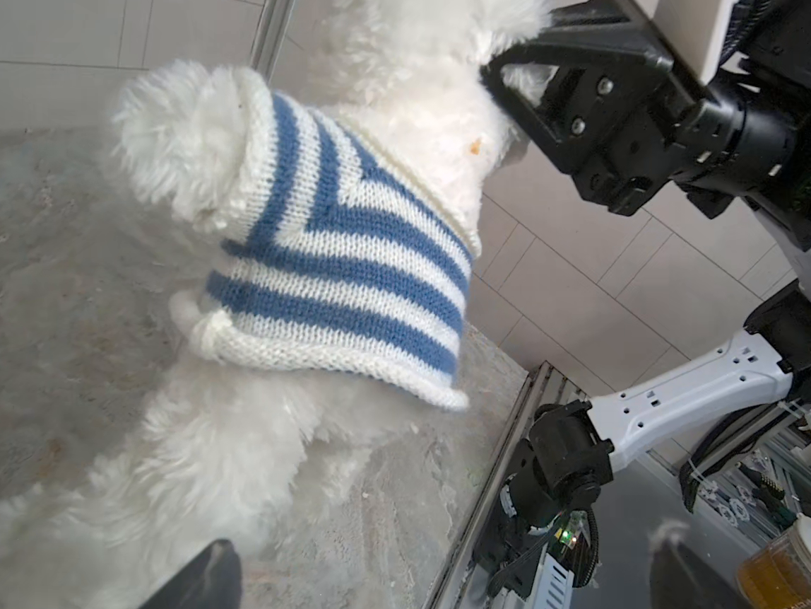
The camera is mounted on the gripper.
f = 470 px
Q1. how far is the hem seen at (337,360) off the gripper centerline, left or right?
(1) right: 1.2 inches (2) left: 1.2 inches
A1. (2) left: 1.2 inches

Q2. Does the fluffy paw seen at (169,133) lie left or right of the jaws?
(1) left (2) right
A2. (1) left

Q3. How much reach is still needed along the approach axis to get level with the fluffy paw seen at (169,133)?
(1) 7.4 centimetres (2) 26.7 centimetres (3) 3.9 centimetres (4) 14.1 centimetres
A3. (1) 7.4 centimetres

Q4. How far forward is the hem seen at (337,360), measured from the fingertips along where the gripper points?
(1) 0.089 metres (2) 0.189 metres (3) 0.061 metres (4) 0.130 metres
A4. (3) 0.061 metres

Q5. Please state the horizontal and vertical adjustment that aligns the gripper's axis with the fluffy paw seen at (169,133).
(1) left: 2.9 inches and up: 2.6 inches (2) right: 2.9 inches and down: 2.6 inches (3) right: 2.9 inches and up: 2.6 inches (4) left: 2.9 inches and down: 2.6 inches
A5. (1) left: 2.9 inches and up: 2.6 inches

